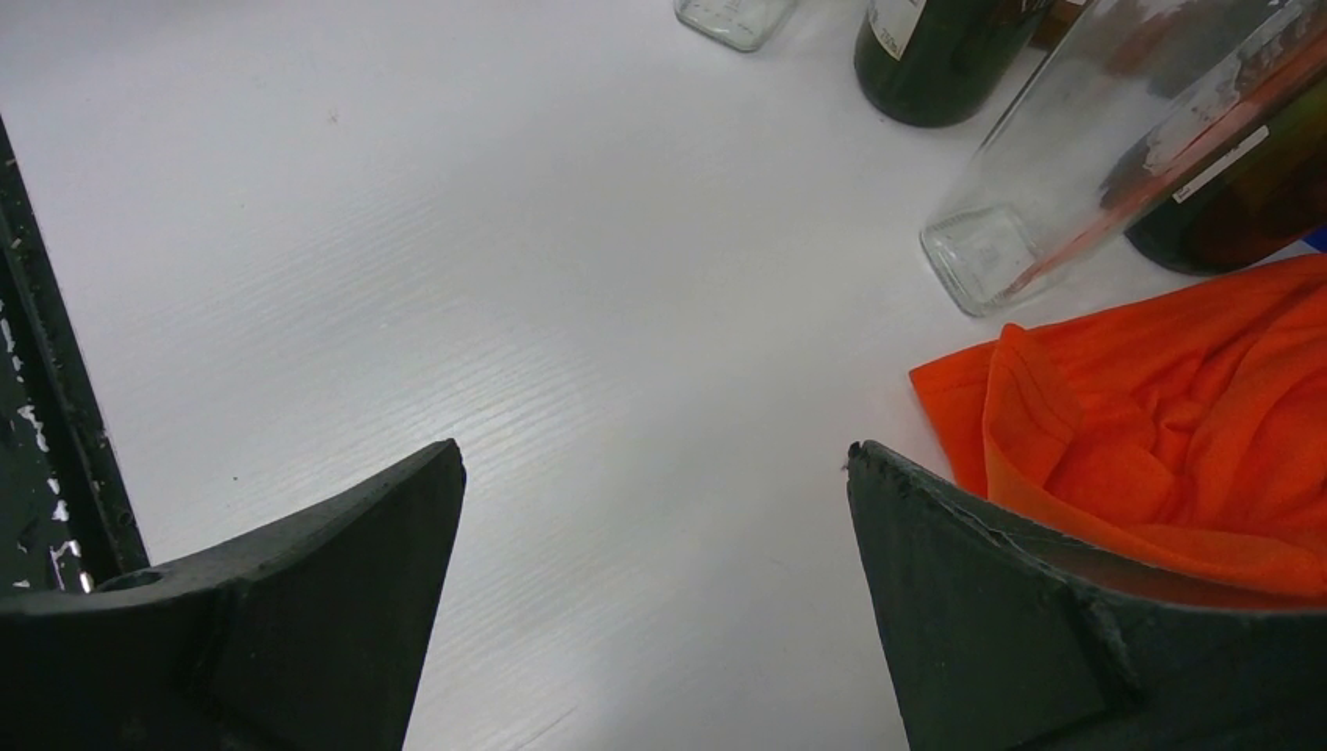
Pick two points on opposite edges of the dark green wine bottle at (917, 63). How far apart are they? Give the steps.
Physical size ~ 7.1 cm
Edges: (855, 63), (1010, 63)
Apparent size = 1010 - 855 = 155 px
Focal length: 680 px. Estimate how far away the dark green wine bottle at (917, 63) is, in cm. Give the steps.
Depth = focal length * physical size / apparent size = 680 * 7.1 / 155 = 31.1 cm
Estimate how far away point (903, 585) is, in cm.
11.5
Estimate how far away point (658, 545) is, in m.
0.276
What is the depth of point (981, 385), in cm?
27.9
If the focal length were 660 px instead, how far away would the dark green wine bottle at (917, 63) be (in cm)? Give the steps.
Depth = focal length * physical size / apparent size = 660 * 7.1 / 155 = 30.2 cm
